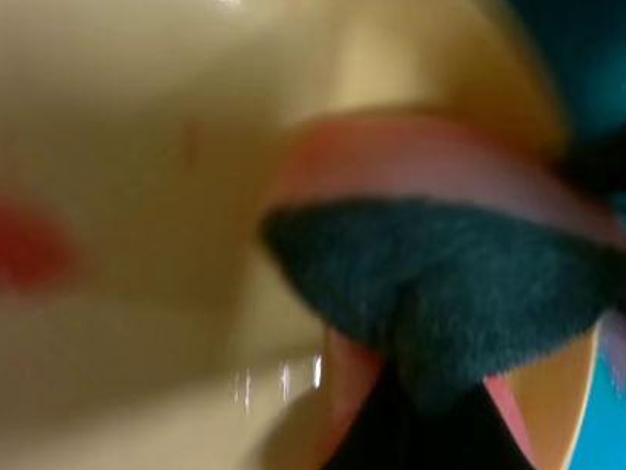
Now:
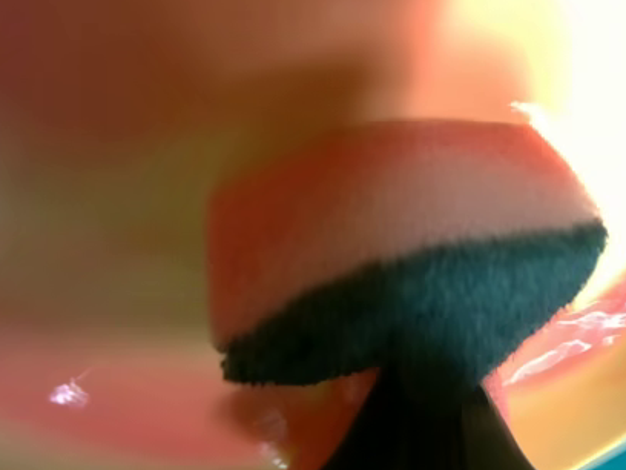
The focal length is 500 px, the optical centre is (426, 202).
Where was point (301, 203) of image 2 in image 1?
out of view
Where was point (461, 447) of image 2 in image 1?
on the gripper
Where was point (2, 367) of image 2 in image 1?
out of view
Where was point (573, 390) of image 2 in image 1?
out of view
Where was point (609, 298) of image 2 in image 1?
out of view
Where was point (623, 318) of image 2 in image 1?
out of view
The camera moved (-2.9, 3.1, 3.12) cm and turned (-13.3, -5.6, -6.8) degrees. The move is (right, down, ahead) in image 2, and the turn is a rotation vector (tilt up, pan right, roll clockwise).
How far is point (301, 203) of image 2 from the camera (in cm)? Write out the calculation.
Same point in image 1: out of view, so can't triangulate
Depth: about 6.7 cm
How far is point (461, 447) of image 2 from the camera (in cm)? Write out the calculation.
Same point in image 1: it moves with the camera, so can't triangulate
Depth: about 6.2 cm
